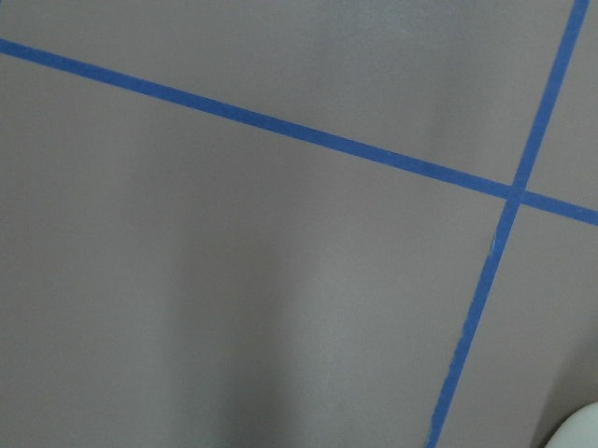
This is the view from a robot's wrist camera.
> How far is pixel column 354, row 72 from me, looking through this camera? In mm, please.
305
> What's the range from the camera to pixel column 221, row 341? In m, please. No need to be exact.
0.33
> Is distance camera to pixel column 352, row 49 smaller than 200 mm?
No.
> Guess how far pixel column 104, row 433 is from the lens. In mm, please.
337
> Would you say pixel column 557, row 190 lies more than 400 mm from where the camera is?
No.
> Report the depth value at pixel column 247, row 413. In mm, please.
331
